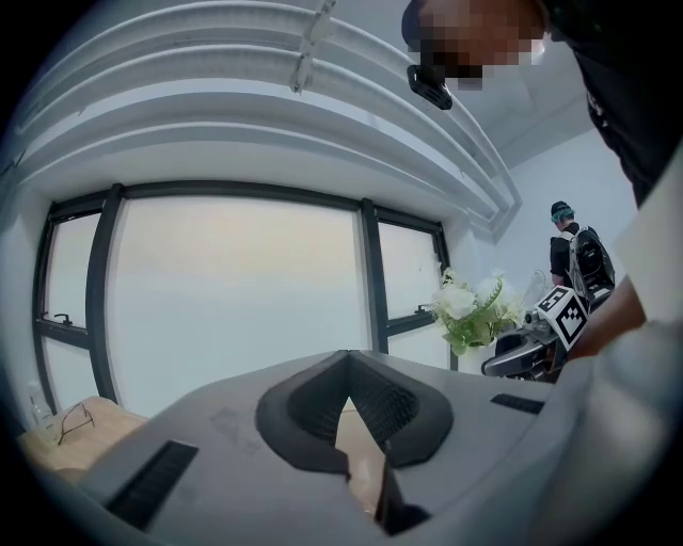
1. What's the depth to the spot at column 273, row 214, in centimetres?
85.5cm
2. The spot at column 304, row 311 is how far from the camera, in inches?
33.1in
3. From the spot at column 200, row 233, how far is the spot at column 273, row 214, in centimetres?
41.2cm
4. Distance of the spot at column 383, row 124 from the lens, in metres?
0.723m
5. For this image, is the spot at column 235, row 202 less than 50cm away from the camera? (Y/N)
N
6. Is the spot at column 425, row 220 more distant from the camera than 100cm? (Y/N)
Y
